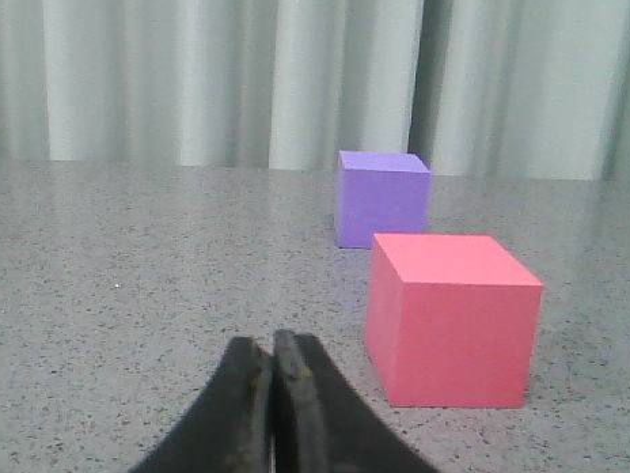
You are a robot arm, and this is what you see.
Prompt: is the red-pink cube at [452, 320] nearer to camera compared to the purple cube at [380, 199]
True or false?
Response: true

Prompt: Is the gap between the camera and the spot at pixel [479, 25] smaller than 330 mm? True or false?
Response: false

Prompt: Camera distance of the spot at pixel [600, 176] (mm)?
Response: 759 mm, roughly.

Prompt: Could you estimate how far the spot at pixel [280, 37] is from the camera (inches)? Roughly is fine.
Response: 27 in from the camera.

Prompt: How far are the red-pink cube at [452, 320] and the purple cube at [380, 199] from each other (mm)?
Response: Somewhere around 200 mm.

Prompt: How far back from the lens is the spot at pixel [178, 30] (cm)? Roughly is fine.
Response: That's 67 cm.

